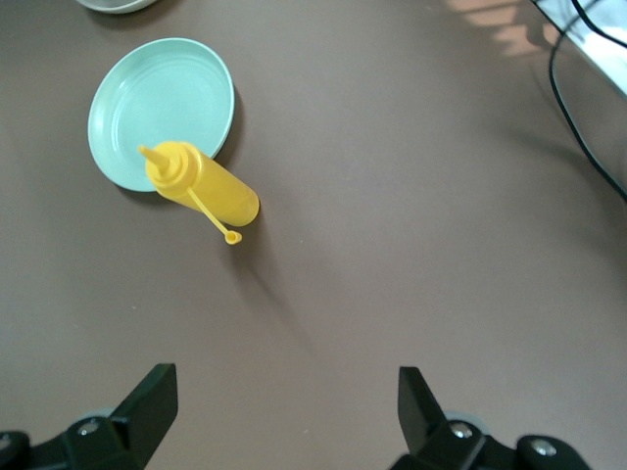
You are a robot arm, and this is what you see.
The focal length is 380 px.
Q1. How much do the fingers need to go left or right to get in line with the yellow squeeze bottle at <186, 176>? Answer in centimetres. Round it. Don't use digits.
A1. left by nine centimetres

Q2. What lateral offset do the fingertips have to make up to be aligned with the mint-green plate at <168, 90>? Answer in centimetres. Round it. Don't use digits.
A2. left by seventeen centimetres

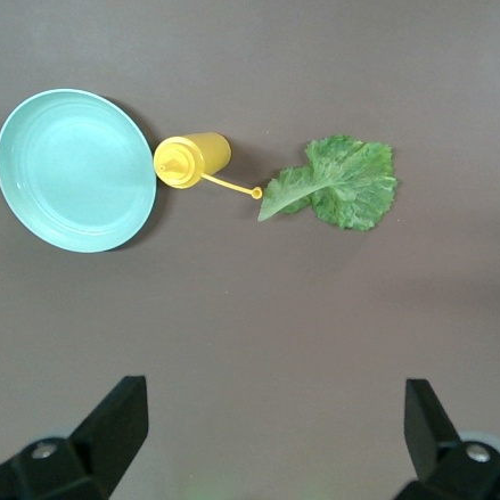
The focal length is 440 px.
Q3. How much do the fingers need to go left or right to get in line with the leaf at <347, 183>? Answer in centimetres. Round it. Don't use digits.
A3. right by six centimetres

